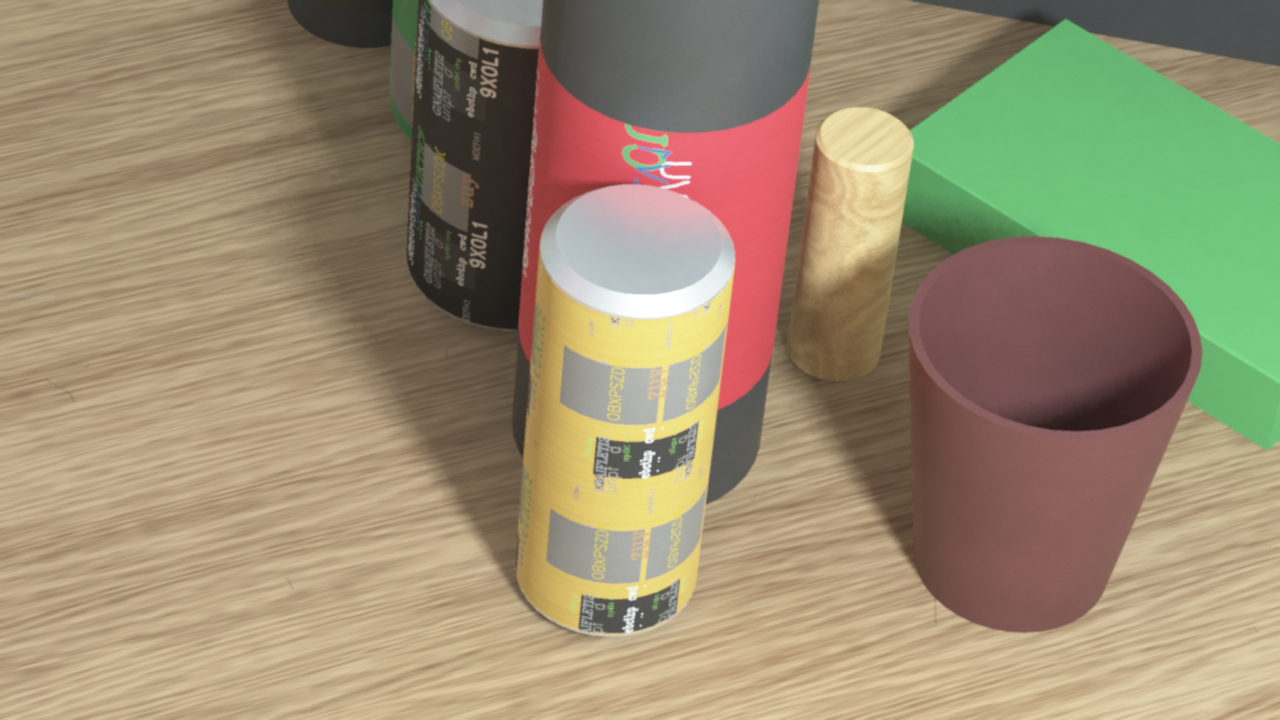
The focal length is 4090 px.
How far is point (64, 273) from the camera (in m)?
1.276
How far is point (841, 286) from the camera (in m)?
1.237
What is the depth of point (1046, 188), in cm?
129.5
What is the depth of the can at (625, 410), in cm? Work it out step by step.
Actual size ≈ 5.2 cm
Edges: (528, 400), (715, 420)
Size in pixels = √((715 - 528)² + (420 - 400)²) = 188 px
Distance = focal length × actual size / size in pixels = 4090 × 5.2 / 188 = 113.1 cm
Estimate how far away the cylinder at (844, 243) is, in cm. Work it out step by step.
Actual size ≈ 2.9 cm
Edges: (802, 237), (896, 251)
Size in pixels = √((896 - 802)² + (251 - 237)²) = 95 px
Distance = focal length × actual size / size in pixels = 4090 × 2.9 / 95 = 124.9 cm
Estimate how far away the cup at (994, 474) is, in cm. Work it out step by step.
Actual size ≈ 11.4 cm
Edges: (939, 601), (1095, 246)
Size in pixels = √((1095 - 939)² + (601 - 246)²) = 388 px
Distance = focal length × actual size / size in pixels = 4090 × 11.4 / 388 = 120.2 cm
